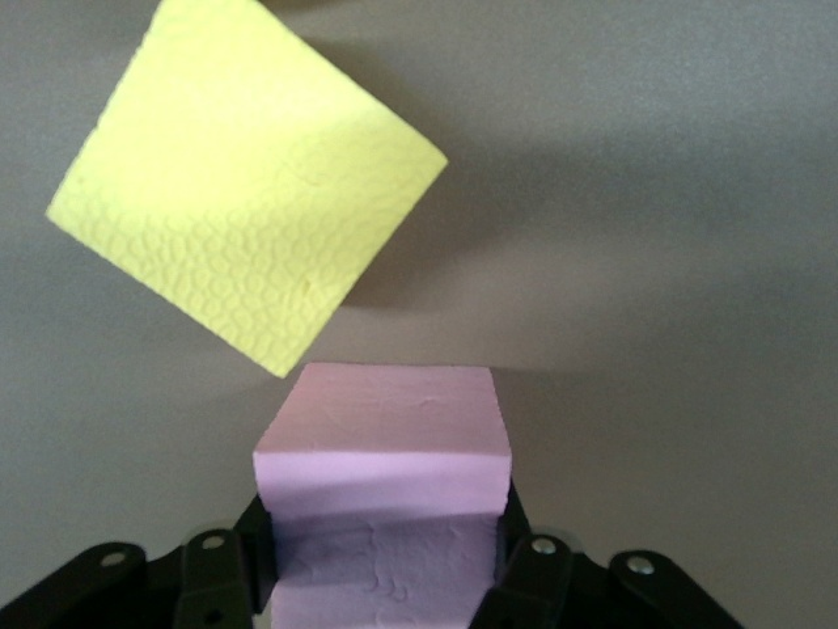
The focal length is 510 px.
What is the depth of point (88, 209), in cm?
10.1
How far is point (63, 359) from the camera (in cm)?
17.9
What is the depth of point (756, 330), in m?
0.172
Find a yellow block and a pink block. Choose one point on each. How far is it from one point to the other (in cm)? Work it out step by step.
Yellow block: at (242, 180), depth ~ 9.9 cm
Pink block: at (382, 461), depth ~ 12.2 cm
Offset in the image plane ~ 6.7 cm
Depth offset = 12.2 - 9.9 = 2.3 cm
Straight-line distance = sqrt(offset in the image plane**2 + depth offset**2) = sqrt(6.7**2 + 2.3**2) = 7.1 cm
